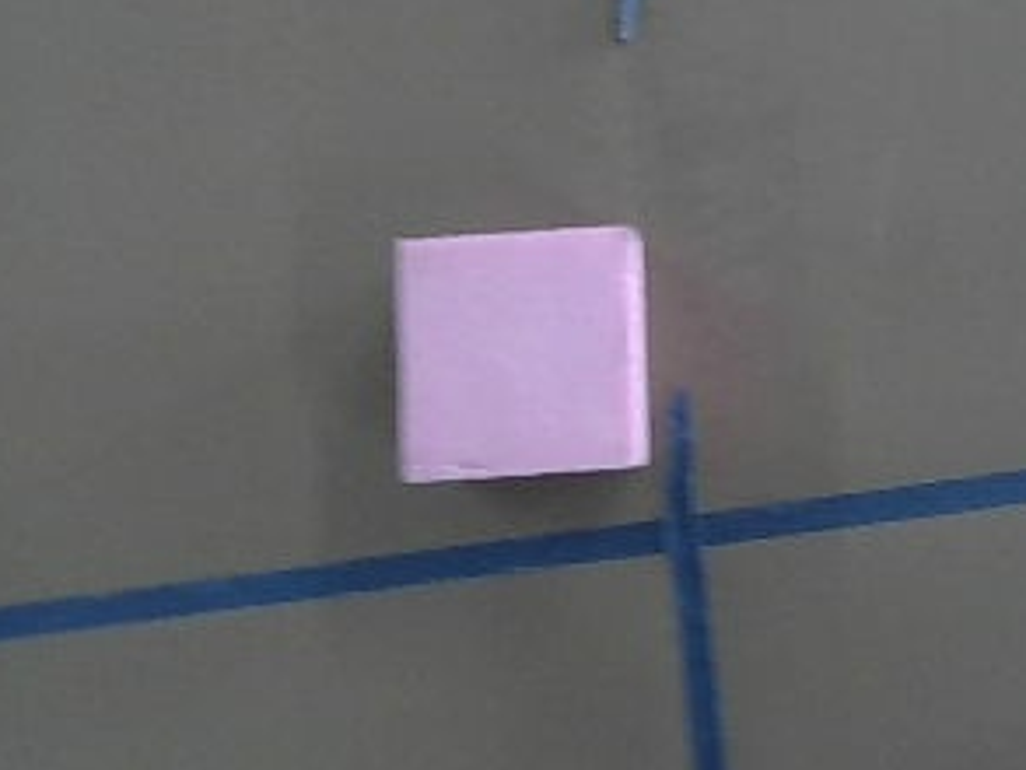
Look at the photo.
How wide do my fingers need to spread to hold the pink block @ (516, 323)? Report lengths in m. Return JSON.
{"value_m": 0.06}
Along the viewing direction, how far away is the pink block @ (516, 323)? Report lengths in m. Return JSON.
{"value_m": 0.39}
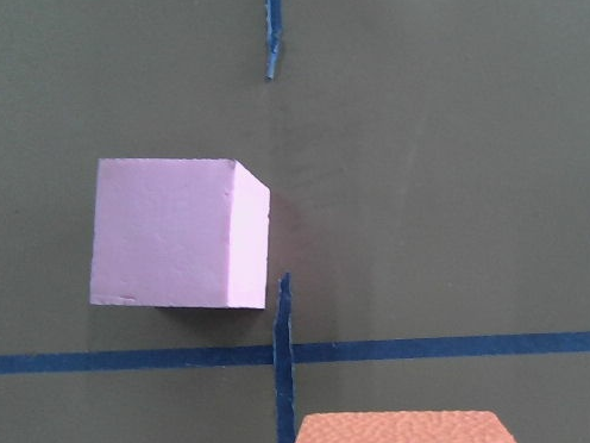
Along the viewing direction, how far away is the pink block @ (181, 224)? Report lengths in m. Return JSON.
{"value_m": 0.23}
